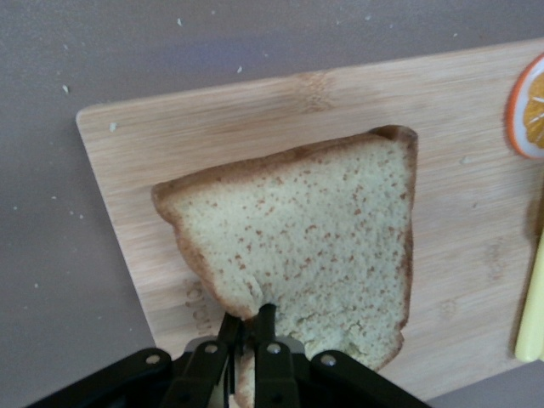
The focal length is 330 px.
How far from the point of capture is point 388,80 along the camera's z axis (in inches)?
6.01

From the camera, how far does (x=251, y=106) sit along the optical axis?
0.465ft

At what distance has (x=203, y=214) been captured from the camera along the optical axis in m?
0.130

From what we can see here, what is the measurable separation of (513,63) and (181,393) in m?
0.205

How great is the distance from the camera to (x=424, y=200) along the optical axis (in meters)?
0.180

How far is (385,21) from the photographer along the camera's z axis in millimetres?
156

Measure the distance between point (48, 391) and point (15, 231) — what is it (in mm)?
95

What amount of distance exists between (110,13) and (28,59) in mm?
37

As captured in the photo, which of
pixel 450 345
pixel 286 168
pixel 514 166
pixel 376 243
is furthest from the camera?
pixel 450 345

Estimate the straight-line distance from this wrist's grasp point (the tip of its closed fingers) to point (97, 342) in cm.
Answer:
8.7

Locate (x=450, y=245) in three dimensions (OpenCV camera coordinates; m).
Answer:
(0.106, 0.024, 0.196)

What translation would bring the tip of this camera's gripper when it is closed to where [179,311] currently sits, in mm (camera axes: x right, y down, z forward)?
(-37, -6, 3)

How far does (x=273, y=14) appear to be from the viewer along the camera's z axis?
0.473 ft

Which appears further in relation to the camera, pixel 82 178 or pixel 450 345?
pixel 450 345

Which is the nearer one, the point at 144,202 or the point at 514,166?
the point at 144,202

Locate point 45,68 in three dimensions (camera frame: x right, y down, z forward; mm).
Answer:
(-92, -55, 131)

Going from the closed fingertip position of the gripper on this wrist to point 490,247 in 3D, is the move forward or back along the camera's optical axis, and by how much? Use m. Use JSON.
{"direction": "forward", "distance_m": 0.041}

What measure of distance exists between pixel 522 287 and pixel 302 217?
0.188 metres

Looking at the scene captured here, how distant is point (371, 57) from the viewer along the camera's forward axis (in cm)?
16.0

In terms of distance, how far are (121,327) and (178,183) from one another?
99mm

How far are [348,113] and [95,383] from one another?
0.142 m

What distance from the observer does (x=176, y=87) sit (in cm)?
14.5

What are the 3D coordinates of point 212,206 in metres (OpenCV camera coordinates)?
(-0.025, 0.000, 0.130)

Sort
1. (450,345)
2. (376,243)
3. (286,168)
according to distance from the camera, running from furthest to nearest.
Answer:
(450,345), (376,243), (286,168)

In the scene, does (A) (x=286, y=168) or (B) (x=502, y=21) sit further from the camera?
(B) (x=502, y=21)

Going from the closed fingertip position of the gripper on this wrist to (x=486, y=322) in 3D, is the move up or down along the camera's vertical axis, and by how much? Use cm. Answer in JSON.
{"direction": "down", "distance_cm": 2.3}

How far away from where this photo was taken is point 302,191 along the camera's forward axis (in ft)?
0.452
